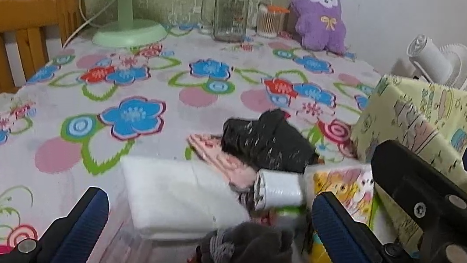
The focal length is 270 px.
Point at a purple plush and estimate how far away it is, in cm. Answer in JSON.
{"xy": [319, 15], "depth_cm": 57.1}
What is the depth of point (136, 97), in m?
0.362
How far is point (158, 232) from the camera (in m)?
0.151
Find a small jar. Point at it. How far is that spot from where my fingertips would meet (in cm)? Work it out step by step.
Where the fingertips would meet: at (208, 186), depth ~ 13.1 cm
Small jar: at (272, 22), depth ~ 62.2 cm
Forward = object depth - fingertip depth = 62.2 - 13.1 = 49.1 cm
Right of the fingertips ~ 15.5 cm
Down from the fingertips ~ -26.3 cm
Total distance = sqrt(forward**2 + right**2 + down**2) = sqrt(49.1**2 + 15.5**2 + (-26.3)**2) = 57.8 cm
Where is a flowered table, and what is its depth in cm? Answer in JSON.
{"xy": [136, 116], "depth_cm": 32.4}
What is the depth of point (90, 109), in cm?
33.1
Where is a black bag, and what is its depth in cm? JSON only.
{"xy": [262, 138], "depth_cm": 22.5}
